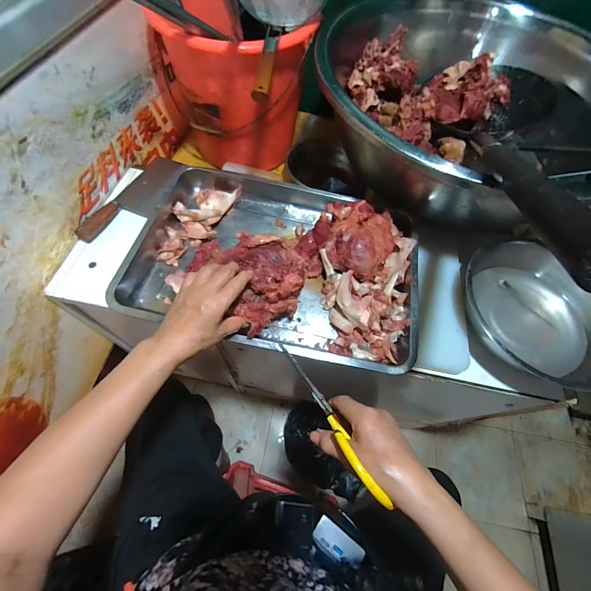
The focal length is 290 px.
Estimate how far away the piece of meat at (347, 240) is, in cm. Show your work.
Edges: (315, 224), (394, 249)
Actual span ~ 15.2 cm
Span in pixels = sqrt((394 - 315)**2 + (249 - 224)**2) = 83 px
Distance from the camera = focal length * actual span / span in pixels = 290 * 15.2 / 83 = 53.1 cm
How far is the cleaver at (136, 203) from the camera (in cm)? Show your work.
Edges: (86, 242), (179, 163)
Actual span ~ 26.3 cm
Span in pixels = sqrt((179 - 86)**2 + (242 - 163)**2) = 122 px
Distance from the camera = focal length * actual span / span in pixels = 290 * 26.3 / 122 = 62.5 cm
